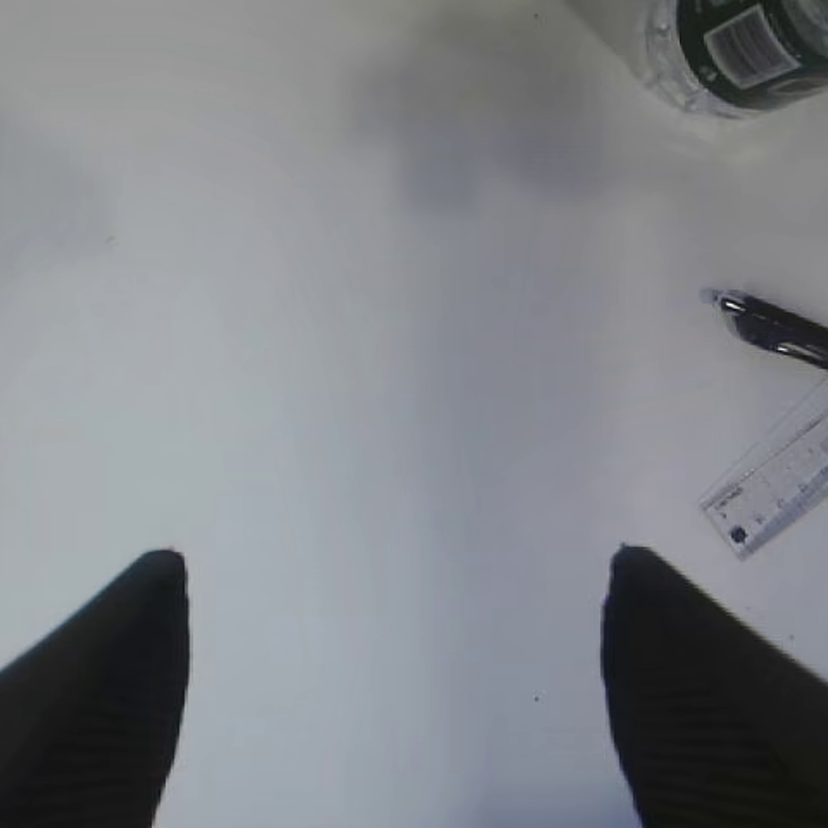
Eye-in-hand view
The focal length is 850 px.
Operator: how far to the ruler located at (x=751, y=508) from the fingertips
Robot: Roughly 0.249 meters.
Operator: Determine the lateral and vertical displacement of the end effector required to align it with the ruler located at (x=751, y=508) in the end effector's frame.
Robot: Right 0.138 meters / down 0.088 meters.
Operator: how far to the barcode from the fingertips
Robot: Roughly 0.208 meters.
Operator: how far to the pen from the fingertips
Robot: Roughly 0.244 meters.
